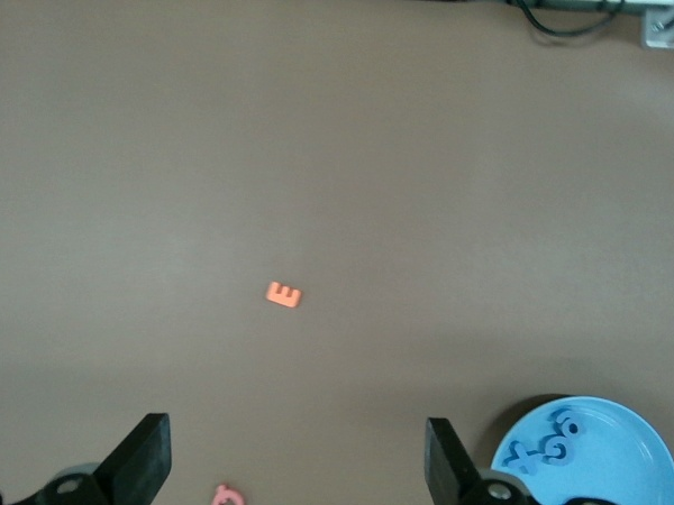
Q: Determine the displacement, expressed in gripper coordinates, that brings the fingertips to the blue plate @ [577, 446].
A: 28.1 centimeters to the right; 14.9 centimeters down; 28.8 centimeters forward
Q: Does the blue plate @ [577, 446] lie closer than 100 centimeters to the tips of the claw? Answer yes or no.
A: yes
